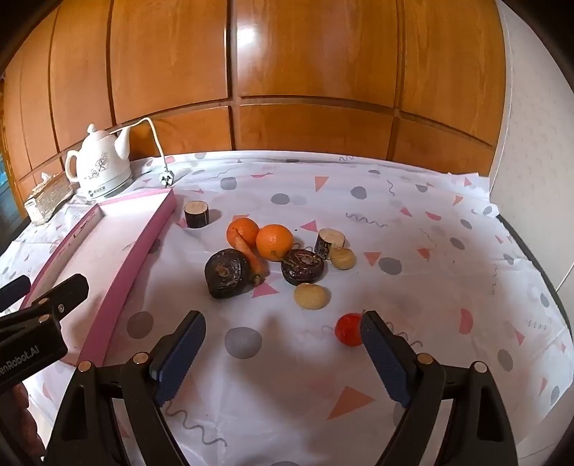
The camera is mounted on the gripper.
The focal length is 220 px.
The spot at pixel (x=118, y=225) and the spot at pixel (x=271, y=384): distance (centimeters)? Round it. 34 centimeters.
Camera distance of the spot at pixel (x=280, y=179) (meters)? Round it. 0.38 meters.
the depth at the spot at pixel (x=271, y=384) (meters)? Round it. 0.14 meters.
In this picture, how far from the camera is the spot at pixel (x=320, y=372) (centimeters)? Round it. 15 centimeters.
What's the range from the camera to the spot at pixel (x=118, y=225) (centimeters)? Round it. 30 centimeters.
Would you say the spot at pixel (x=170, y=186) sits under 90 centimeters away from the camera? Yes.
